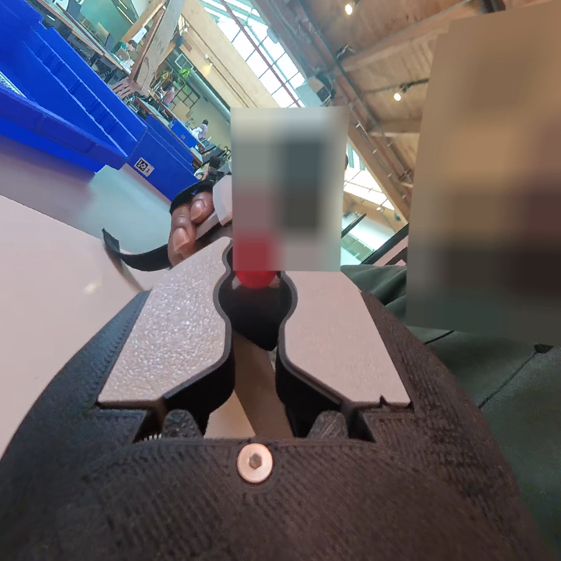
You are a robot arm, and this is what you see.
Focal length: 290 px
camera-nearest of the surface at x=314, y=0 and the surface at x=489, y=372	The surface at x=489, y=372.
greater camera distance (the surface at x=418, y=17, the surface at x=397, y=355)	The surface at x=418, y=17.
the surface at x=198, y=220 depth value	19.8 centimeters.
